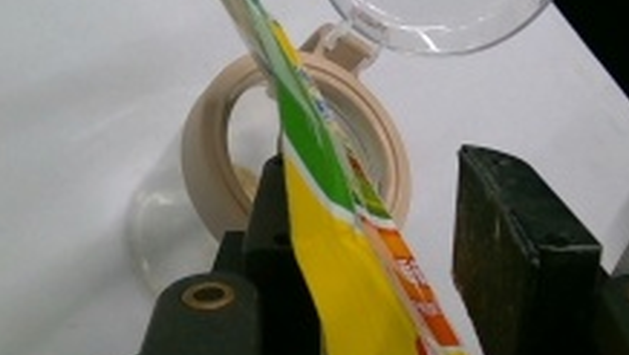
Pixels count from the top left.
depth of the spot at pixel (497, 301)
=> about 3.4 inches
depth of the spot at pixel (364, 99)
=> about 9.0 inches
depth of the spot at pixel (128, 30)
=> about 11.8 inches
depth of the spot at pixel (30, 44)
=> about 10.8 inches
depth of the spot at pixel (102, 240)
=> about 10.1 inches
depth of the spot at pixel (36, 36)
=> about 10.9 inches
